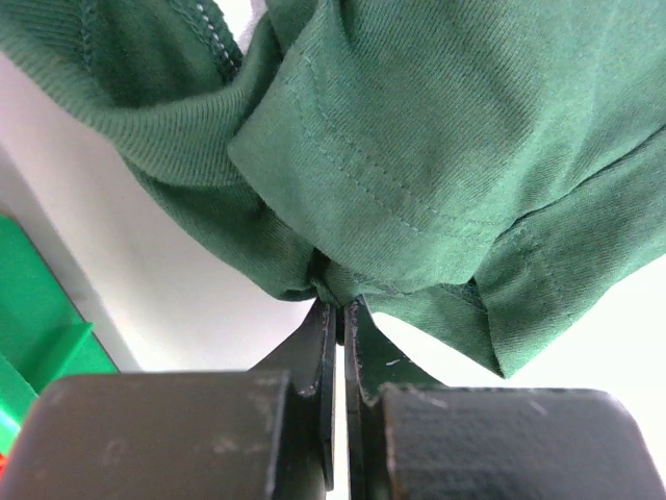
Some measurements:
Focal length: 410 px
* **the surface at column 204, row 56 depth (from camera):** 117 mm
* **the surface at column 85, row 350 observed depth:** 163 mm
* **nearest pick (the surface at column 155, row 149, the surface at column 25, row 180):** the surface at column 155, row 149
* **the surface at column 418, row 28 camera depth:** 104 mm
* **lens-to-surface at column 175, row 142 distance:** 107 mm
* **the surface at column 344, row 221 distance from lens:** 115 mm
